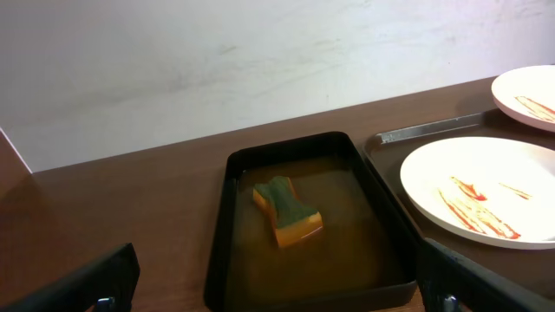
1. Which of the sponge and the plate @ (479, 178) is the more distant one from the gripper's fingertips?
the plate
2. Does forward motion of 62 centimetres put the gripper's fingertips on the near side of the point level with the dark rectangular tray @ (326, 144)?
no
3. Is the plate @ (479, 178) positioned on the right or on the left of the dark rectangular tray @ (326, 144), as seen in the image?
right
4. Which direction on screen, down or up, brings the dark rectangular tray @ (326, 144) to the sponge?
down
